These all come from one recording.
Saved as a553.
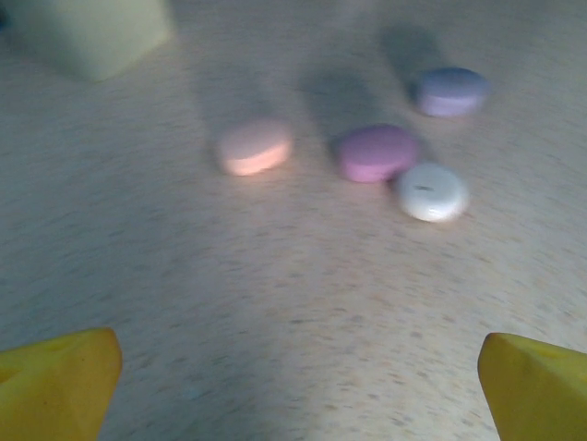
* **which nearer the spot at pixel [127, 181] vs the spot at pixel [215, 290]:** The spot at pixel [215, 290]
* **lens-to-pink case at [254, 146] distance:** 0.268m
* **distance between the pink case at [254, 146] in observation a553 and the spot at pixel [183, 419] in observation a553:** 0.183m
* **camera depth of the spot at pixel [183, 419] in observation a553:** 0.197m
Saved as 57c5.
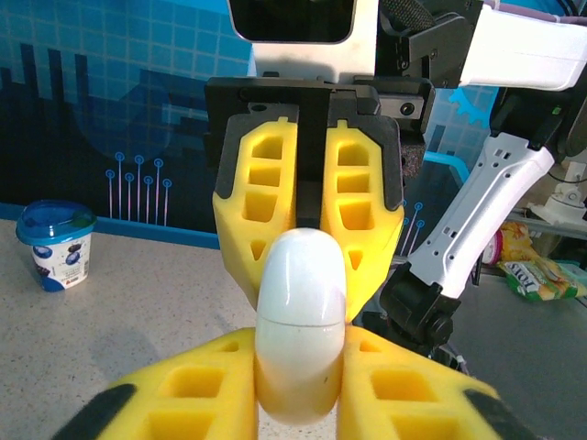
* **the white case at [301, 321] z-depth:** 0.072m
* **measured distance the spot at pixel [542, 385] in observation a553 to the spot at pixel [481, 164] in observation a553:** 0.260m
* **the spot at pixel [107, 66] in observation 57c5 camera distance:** 0.614m
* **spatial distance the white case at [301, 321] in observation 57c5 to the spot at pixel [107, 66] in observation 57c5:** 0.693m
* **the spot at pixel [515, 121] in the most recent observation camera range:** 0.394m
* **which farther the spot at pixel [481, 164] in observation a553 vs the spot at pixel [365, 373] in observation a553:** The spot at pixel [481, 164] in observation a553
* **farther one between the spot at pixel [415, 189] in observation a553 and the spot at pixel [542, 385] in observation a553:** The spot at pixel [415, 189] in observation a553
